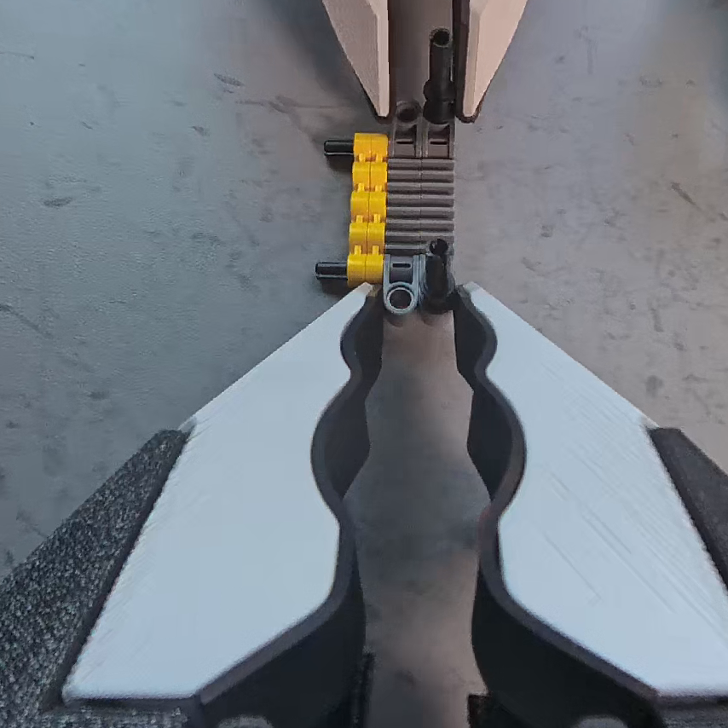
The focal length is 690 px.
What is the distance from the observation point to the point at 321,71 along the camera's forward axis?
0.176 meters

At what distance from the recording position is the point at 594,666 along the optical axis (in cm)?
6.4

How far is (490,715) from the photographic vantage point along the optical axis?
13.9 cm

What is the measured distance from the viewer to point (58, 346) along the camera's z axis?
0.494ft

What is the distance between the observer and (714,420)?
162 millimetres

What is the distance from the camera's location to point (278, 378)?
0.349 feet

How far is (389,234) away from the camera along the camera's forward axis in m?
0.158

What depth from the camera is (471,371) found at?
12.4 cm
